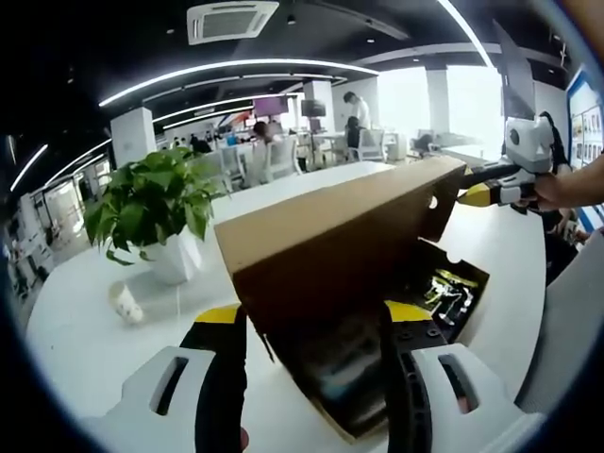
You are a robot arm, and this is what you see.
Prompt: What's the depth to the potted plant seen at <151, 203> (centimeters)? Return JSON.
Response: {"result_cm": 28.7}

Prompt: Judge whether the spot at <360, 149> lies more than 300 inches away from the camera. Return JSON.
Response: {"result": false}

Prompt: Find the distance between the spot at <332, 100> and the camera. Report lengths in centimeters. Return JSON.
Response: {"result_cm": 605.5}

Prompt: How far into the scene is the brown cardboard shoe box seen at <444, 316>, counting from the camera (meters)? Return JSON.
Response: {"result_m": 0.192}

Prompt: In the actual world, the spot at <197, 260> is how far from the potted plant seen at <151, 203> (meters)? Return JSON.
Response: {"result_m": 0.209}

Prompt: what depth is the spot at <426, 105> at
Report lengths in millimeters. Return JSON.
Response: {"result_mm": 3869}

